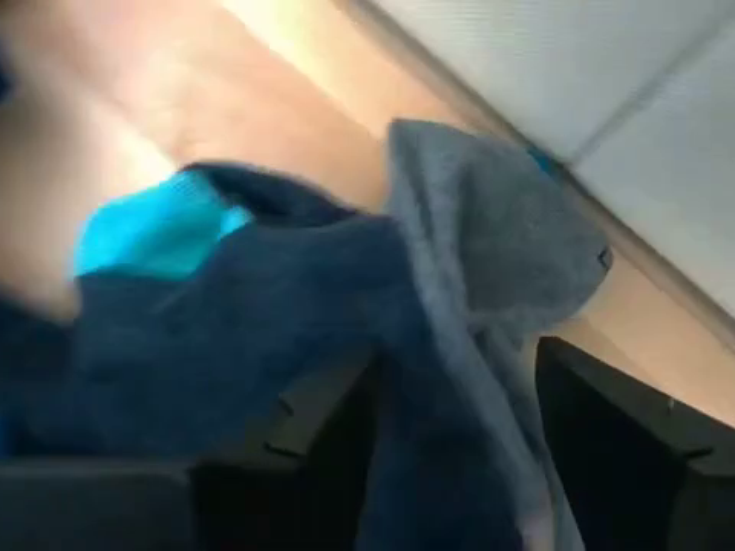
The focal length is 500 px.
What's the range from the camera to the surface at (x=98, y=69) in m? Tell me briefly.
Seen from the camera, the surface at (x=98, y=69) lies at a depth of 0.162 m.
Estimate depth: the surface at (x=718, y=332). (in m) Tell me briefly.
The z-distance from the camera to the surface at (x=718, y=332) is 0.153 m.
How far off is the grey-blue garment located at (x=447, y=306) from whoever took this picture in m? Tell me briefly.
Along the camera's viewing axis, the grey-blue garment located at (x=447, y=306) is 0.117 m out.
How far does the camera sit from the surface at (x=129, y=386) in m? Tell me briefly.
The range from the camera to the surface at (x=129, y=386) is 0.111 m.
If I'm looking through this camera, how far away is the surface at (x=293, y=251) in m? Tell me briefly.
Relative to the camera, the surface at (x=293, y=251) sits at a depth of 0.120 m.
